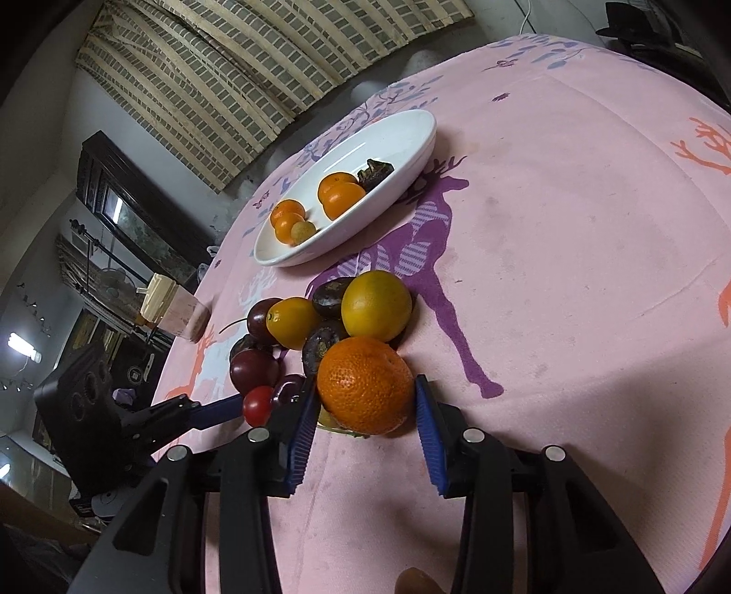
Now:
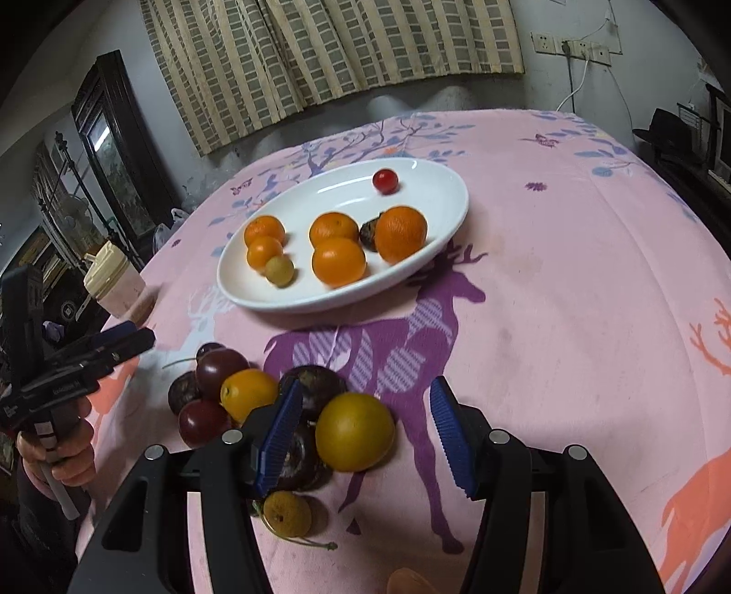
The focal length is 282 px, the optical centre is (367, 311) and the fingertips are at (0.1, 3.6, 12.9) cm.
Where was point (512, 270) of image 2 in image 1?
[488, 158]
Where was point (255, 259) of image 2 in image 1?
[282, 234]
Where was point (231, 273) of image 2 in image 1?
[265, 248]
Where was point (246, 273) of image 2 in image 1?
[278, 247]
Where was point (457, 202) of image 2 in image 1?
[429, 129]
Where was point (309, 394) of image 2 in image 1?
[336, 295]
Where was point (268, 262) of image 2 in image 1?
[292, 228]
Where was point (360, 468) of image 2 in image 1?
[388, 337]
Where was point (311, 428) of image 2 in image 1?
[340, 321]
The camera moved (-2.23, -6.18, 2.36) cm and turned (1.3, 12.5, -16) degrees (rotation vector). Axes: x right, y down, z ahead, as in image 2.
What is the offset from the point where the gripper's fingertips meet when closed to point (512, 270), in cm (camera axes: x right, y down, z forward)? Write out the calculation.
Same point in image 1: (488, 158)
Lens distortion: too large to triangulate
Estimated depth ≈ 18.4 cm
Right of the camera ≈ 10.6 cm
Down from the camera ≈ -2.9 cm
Offset = (right, down, depth) - fingertips = (10.6, -2.9, 18.4) - (0.1, 3.6, 12.9) = (10.5, -6.5, 5.5) cm
Would the fingertips close on that exact spot? no
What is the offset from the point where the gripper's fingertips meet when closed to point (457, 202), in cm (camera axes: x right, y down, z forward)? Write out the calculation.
Same point in image 1: (429, 129)
Lens distortion: too large to triangulate
Estimated depth ≈ 22.1 cm
Right of the camera ≈ 7.8 cm
Down from the camera ≈ -9.3 cm
Offset = (right, down, depth) - fingertips = (7.8, -9.3, 22.1) - (0.1, 3.6, 12.9) = (7.7, -12.9, 9.2) cm
Would the fingertips close on that exact spot? no
